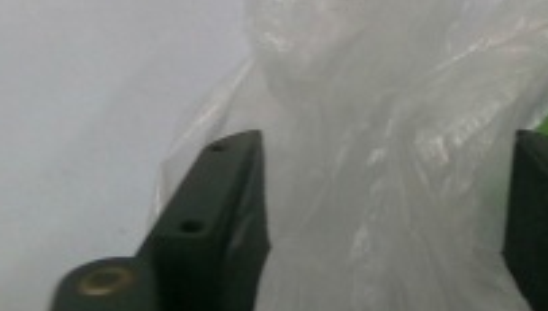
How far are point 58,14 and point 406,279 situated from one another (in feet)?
0.330

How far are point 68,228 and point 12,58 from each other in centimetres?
4.3

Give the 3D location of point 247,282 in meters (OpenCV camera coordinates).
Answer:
(-0.003, 0.018, 0.083)

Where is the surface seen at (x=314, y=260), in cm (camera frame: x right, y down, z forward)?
(0.8, 2.0, 11.4)

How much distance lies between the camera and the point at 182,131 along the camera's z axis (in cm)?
13.7

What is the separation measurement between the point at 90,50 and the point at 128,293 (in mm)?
87

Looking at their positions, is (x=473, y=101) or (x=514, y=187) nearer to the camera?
(x=514, y=187)

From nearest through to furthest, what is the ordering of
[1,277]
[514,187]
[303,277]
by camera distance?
[514,187], [303,277], [1,277]

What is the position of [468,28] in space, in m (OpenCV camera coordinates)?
(0.043, -0.028, 0.126)

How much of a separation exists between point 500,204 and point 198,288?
0.214 feet

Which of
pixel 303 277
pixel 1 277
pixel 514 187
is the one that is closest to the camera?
pixel 514 187

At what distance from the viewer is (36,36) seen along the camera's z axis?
14.3 cm

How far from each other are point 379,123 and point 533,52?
1.43 inches

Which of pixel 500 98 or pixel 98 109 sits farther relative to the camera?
pixel 98 109

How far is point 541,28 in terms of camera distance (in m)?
0.121

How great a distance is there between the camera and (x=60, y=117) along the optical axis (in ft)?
0.457

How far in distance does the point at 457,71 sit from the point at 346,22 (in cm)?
2.6

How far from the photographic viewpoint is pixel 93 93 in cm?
14.0

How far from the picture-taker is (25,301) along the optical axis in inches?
5.23

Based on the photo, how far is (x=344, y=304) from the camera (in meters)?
0.112

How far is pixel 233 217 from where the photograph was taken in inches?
3.08

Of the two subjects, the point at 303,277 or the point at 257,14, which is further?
the point at 257,14

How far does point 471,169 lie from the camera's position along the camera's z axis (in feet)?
0.371
